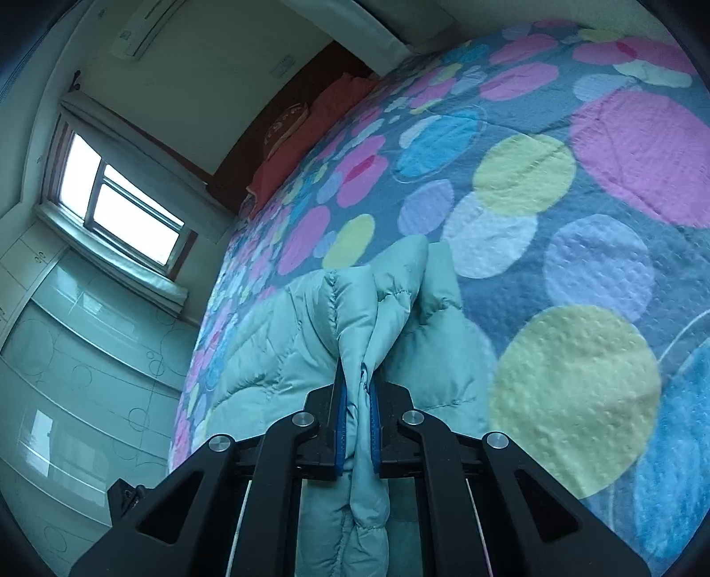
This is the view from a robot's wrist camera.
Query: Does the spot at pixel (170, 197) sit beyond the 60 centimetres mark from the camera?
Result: yep
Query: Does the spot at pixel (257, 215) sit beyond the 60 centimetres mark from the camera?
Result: yep
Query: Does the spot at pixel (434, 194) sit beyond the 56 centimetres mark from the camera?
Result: nope
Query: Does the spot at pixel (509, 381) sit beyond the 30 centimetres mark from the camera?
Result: nope
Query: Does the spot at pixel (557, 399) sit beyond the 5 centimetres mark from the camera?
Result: yep
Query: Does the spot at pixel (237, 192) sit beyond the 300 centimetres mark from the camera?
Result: nope
